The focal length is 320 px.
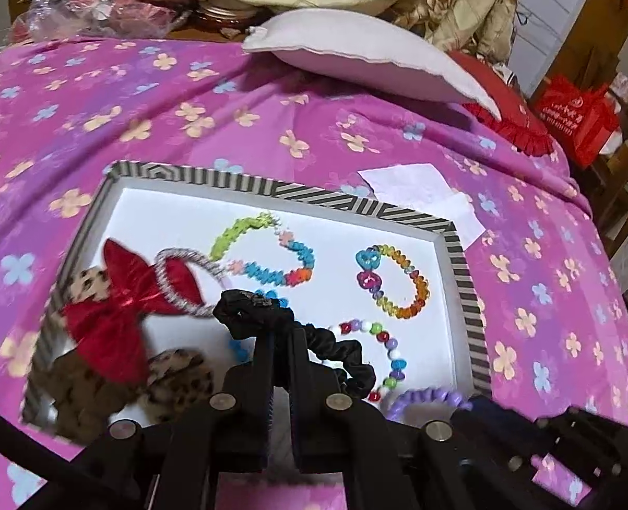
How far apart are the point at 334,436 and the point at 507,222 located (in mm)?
451

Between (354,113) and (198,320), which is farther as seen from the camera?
(354,113)

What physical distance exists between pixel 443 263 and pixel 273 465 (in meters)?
0.241

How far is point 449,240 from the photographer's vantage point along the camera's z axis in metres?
0.304

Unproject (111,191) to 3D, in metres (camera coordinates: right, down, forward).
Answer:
(-0.175, -0.056, 0.237)

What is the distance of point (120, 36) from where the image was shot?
0.485 m

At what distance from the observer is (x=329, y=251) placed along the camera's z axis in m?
0.284

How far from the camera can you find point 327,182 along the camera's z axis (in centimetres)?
34.0

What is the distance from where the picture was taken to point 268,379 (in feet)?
0.286

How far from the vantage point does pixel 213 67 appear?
400 millimetres

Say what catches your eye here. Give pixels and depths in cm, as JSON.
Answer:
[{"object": "striped-rim white tray", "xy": [465, 271], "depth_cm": 27.7}, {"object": "black scrunchie", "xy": [250, 310], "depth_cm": 11.7}, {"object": "red bow", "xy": [126, 301], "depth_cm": 18.1}]

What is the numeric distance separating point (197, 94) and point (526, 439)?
0.476m

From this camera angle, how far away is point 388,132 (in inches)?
17.02

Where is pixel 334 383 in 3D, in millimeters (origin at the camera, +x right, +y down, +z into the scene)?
(7, 38, 90)

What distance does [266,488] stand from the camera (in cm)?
17.0

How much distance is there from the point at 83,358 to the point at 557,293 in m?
0.540

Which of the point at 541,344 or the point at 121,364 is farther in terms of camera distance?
the point at 541,344

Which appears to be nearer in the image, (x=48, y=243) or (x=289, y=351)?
(x=289, y=351)
